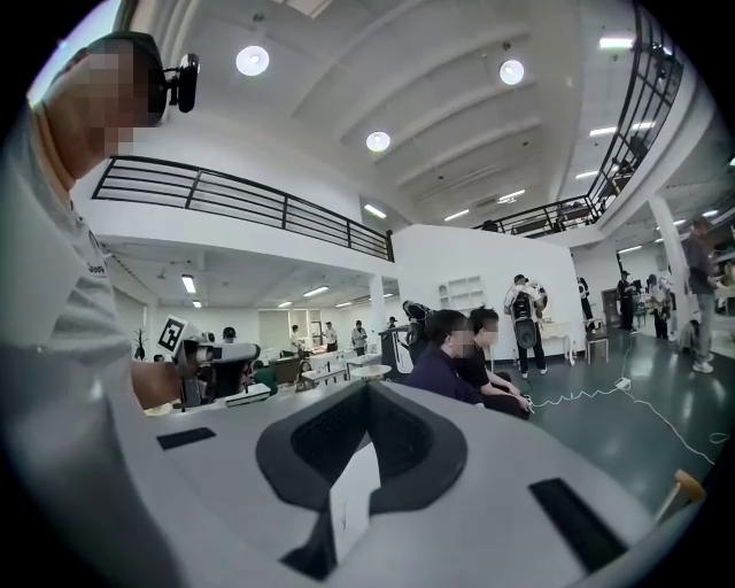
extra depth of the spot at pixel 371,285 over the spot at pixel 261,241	1.79 m
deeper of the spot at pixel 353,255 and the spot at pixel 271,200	the spot at pixel 353,255
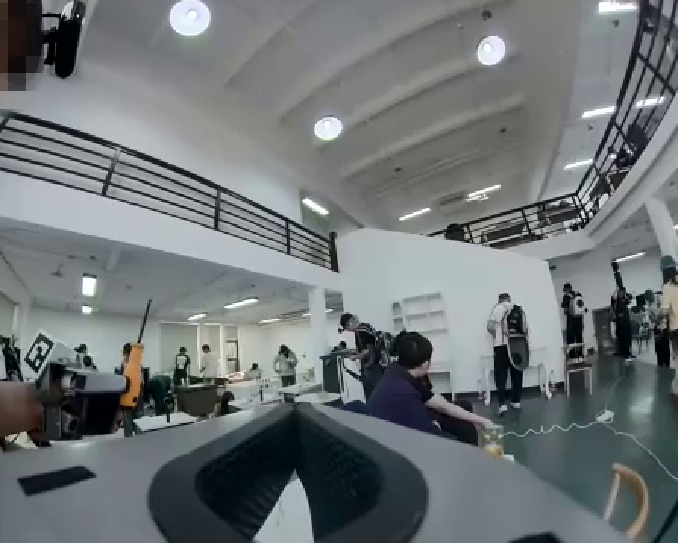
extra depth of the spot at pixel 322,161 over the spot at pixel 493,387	2.81 m
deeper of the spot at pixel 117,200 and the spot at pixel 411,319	the spot at pixel 411,319
